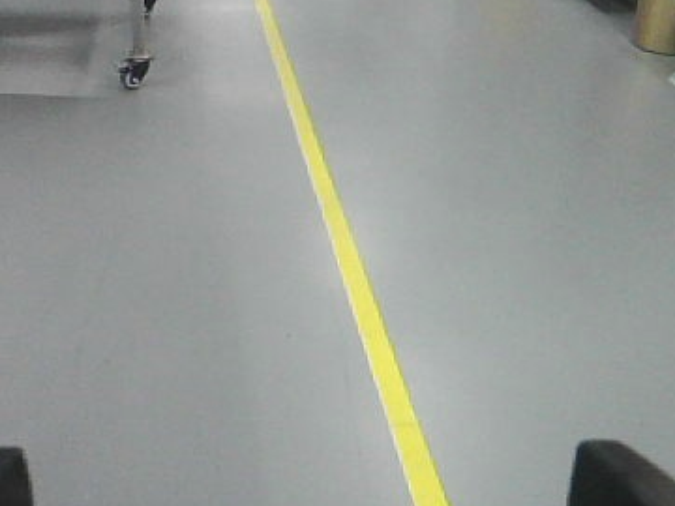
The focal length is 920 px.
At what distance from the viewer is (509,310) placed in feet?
6.597

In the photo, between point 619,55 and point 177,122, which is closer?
point 177,122

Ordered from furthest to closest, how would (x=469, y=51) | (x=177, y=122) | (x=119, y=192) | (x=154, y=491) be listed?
(x=469, y=51), (x=177, y=122), (x=119, y=192), (x=154, y=491)

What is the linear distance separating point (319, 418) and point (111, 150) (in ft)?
3.952

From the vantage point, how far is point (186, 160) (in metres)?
2.506

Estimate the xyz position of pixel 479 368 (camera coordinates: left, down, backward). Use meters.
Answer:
(-0.278, 0.227, -1.825)

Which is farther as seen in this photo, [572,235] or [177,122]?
[177,122]

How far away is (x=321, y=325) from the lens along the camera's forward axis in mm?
1900

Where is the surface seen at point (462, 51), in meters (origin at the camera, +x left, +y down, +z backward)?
(-0.464, -0.753, -3.497)

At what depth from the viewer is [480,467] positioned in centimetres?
157.9

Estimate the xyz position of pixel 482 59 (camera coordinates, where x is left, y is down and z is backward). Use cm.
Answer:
(-53.1, -71.1, -343.1)

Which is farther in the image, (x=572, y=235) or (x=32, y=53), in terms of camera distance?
(x=32, y=53)

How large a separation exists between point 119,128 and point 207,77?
0.495 m

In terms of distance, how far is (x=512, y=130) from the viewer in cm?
288.2

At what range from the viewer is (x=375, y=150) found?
2672 millimetres

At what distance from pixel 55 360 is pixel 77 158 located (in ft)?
2.900

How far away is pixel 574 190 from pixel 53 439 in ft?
5.217

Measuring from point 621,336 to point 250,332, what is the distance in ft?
2.550

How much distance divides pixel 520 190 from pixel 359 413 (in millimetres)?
1073

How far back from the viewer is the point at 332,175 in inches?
98.94

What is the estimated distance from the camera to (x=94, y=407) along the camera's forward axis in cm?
162.5

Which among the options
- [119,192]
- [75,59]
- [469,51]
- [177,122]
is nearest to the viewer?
[119,192]

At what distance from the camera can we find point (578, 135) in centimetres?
288.0
